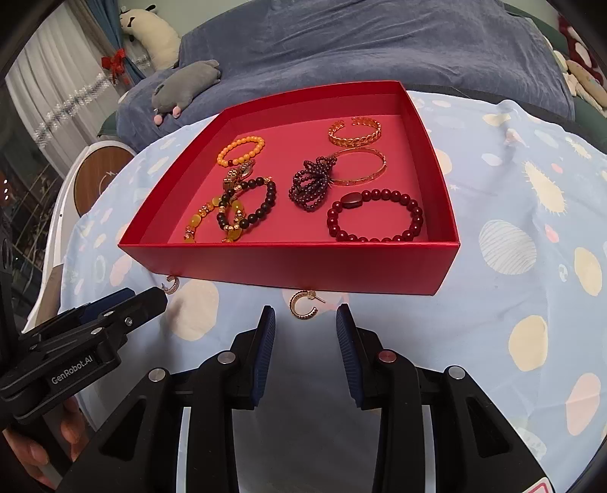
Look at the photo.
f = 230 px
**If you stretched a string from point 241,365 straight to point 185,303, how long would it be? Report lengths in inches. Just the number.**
4.4

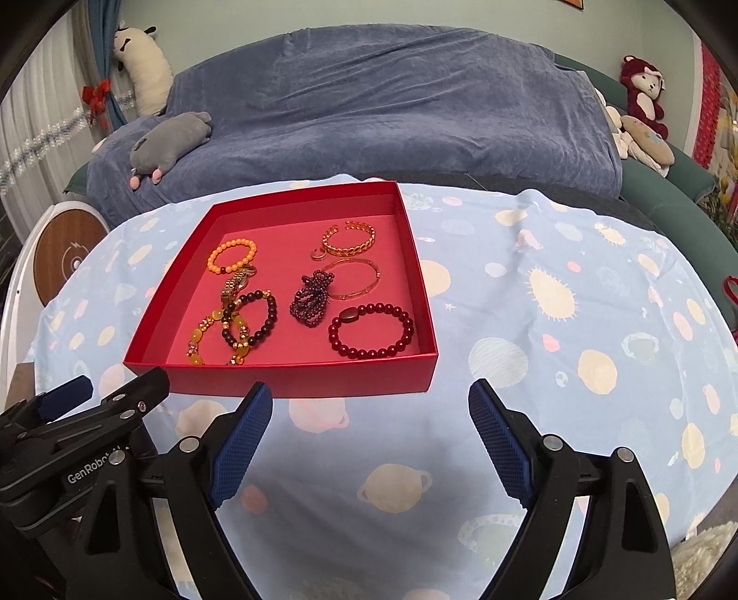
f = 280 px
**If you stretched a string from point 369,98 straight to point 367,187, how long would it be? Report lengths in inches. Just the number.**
37.4

